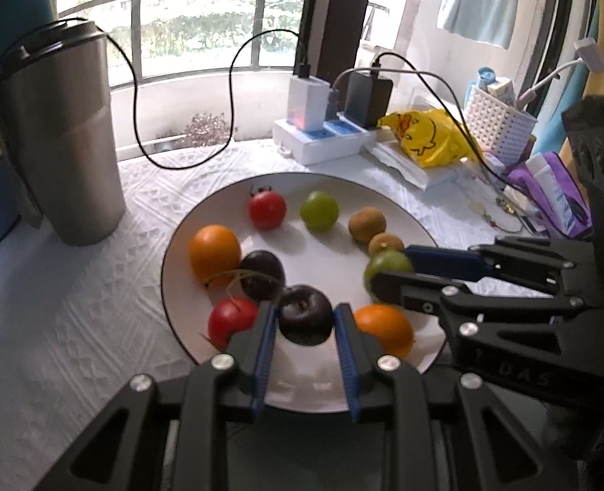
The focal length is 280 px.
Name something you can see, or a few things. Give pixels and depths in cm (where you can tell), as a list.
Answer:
- green fruit (387, 263): 15.4 cm
- red tomato (231, 319): 11.9 cm
- steel tumbler (66, 143)
- white basket (499, 127): 29.4 cm
- white plate (340, 187): 21.8 cm
- dark cherry (306, 315): 11.3 cm

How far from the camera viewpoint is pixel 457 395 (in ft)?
0.202

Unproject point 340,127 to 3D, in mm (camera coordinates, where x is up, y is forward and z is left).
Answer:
(142, 304, -47)

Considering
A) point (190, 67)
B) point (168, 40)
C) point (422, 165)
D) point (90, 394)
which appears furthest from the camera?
point (190, 67)

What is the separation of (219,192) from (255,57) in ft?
5.796

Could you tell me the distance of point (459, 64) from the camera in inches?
53.22

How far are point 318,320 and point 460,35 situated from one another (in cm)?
174.2

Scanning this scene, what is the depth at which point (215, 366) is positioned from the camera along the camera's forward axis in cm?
7.6

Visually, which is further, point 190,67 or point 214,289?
point 190,67

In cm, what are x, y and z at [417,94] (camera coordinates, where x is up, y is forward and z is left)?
(125.7, 189.2, -96.9)

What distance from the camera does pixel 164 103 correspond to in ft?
4.372

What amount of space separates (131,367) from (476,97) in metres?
0.511

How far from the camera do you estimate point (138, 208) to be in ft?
0.683

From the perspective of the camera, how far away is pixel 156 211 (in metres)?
0.209

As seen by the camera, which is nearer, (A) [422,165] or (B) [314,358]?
(B) [314,358]

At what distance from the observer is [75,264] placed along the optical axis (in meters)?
0.157

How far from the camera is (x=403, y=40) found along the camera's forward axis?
4.987 ft

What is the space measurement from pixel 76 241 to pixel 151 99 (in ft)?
5.183
